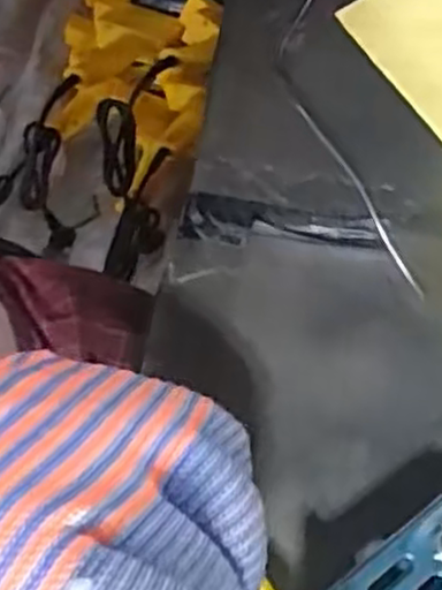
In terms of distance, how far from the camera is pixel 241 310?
0.269 m

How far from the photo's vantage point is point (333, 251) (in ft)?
0.880

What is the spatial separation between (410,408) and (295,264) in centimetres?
5.7

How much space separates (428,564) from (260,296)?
9.1cm

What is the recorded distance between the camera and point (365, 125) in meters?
0.277

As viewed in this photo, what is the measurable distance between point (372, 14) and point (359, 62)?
0.018 metres

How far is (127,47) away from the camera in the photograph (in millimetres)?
1003

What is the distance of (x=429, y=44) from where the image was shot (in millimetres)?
278

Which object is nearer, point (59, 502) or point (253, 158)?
point (59, 502)

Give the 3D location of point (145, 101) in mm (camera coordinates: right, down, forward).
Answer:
(-98, -249, 1067)

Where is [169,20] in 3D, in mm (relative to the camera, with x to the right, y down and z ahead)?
(-68, -353, 1048)

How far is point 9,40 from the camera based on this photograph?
3.816ft

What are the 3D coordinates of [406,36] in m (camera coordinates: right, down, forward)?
(0.065, -0.091, 0.279)

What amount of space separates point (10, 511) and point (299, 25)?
7.41 inches

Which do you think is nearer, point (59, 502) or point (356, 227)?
point (59, 502)

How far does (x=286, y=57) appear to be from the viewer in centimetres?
28.8

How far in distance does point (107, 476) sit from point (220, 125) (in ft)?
0.472

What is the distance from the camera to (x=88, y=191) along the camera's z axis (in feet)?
3.700

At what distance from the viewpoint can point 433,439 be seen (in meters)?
0.256
